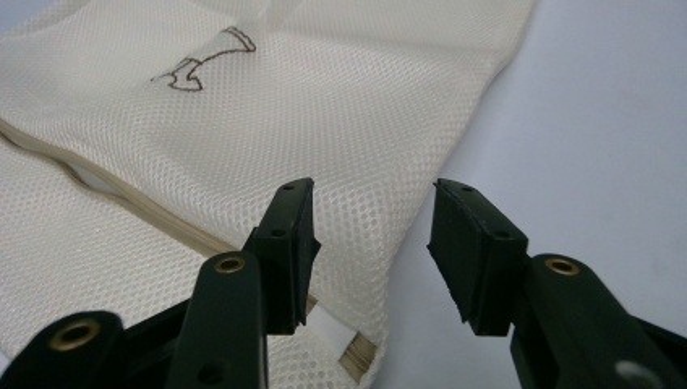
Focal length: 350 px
Q1. Quick one: the spot at x=606, y=98 or the spot at x=329, y=261, which is farther out from the camera? Reply in plain English.
A1. The spot at x=606, y=98 is further.

Q2. What is the distance between the camera and the spot at x=149, y=336? I need it in millimeters. Reply in plain English.
A2. It's about 63 mm away.

Q3. Looking at this photo, is the spot at x=26, y=329 or the spot at x=650, y=143 farther from where the picture was taken? Reply in plain English.
A3. The spot at x=650, y=143 sits farther back.

Q4. Find the distance between the spot at x=149, y=350 and the camera. I need it in millimeters. Reply in plain English.
A4. Its depth is about 63 mm.

Q5. The spot at x=149, y=281 from the spot at x=26, y=329, distance? I need it in millimeters. Reply in plain English.
A5. approx 61 mm

Q6. is the spot at x=149, y=281 closer than 400 mm to the camera
A6. Yes.

Q7. Could you work out the distance between the spot at x=606, y=98 and the spot at x=149, y=350? I need it in millimeters. Reply in plain English.
A7. I'd say 276 mm.

